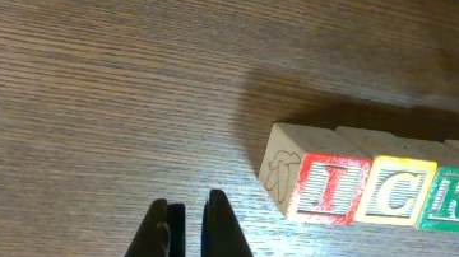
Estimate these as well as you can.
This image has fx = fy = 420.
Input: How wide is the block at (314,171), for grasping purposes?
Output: Somewhere near 4.1 centimeters.
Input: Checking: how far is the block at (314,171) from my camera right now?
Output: Maybe 15.5 centimeters.
